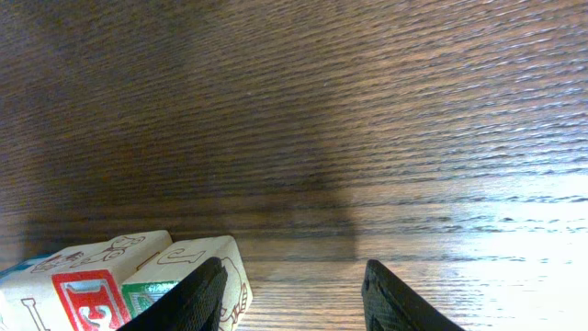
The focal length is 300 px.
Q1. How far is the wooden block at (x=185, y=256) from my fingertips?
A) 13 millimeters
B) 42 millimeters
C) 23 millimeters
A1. B) 42 millimeters

